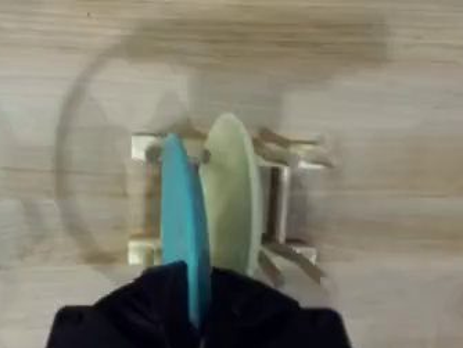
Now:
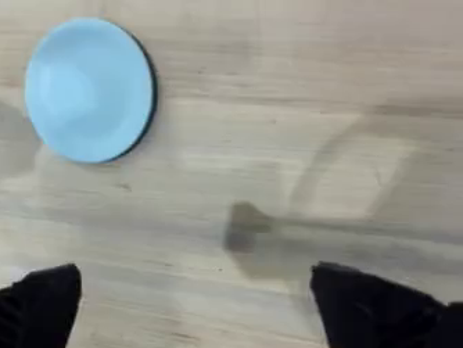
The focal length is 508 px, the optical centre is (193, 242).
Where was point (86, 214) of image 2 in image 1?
out of view
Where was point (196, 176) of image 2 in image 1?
out of view
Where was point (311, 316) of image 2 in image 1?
out of view
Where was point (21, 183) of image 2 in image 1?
out of view
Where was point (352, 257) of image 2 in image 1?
out of view
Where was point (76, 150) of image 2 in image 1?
out of view
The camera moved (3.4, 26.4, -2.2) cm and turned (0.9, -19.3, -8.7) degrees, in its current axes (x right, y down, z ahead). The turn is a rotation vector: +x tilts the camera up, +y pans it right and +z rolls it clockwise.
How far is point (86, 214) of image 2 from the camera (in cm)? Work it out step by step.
Match in image 1: out of view, so can't triangulate
Depth ≈ 44.5 cm
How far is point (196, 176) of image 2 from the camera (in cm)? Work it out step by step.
Match in image 1: out of view, so can't triangulate
Depth ≈ 41.1 cm
